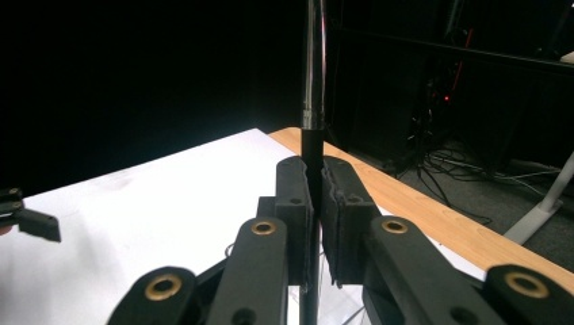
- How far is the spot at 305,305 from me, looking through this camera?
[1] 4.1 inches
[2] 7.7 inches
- 1
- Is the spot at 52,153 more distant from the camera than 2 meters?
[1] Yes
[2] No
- 2
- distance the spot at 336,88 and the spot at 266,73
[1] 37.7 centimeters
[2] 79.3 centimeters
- 2
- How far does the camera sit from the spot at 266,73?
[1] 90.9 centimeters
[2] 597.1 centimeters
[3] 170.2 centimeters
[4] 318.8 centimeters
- 1
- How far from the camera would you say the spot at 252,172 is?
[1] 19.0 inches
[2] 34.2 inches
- 1
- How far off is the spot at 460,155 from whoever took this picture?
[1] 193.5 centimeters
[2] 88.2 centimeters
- 1
